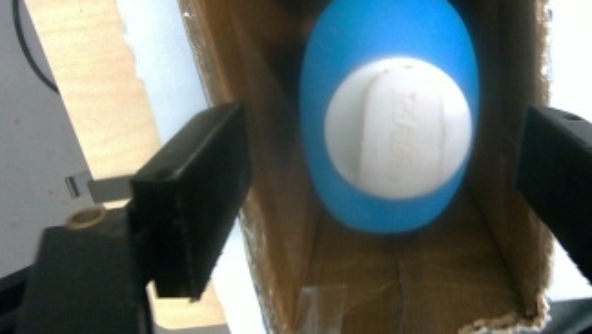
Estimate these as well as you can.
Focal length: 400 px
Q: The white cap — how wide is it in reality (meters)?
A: 0.032 m.
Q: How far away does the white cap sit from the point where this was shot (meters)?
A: 0.084 m.
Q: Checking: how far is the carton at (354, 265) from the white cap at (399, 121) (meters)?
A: 0.116 m.
